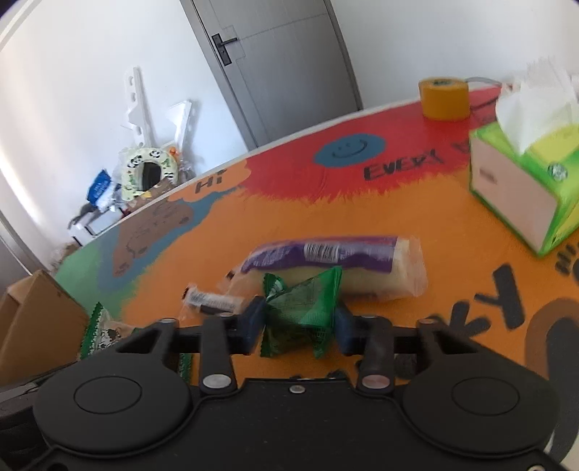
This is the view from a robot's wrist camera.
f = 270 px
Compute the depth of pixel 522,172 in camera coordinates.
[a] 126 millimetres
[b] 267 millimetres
[a] 126 millimetres
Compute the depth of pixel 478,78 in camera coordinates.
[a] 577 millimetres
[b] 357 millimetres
[a] 577 millimetres
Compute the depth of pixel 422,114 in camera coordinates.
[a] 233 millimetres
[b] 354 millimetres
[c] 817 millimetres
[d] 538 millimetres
[b] 354 millimetres
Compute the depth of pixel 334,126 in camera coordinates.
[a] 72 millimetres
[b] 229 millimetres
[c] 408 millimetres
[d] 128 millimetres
[c] 408 millimetres
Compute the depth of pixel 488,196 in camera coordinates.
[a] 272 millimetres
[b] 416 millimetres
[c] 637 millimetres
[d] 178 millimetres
[d] 178 millimetres
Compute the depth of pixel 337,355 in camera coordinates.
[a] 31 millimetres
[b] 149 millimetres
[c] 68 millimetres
[b] 149 millimetres
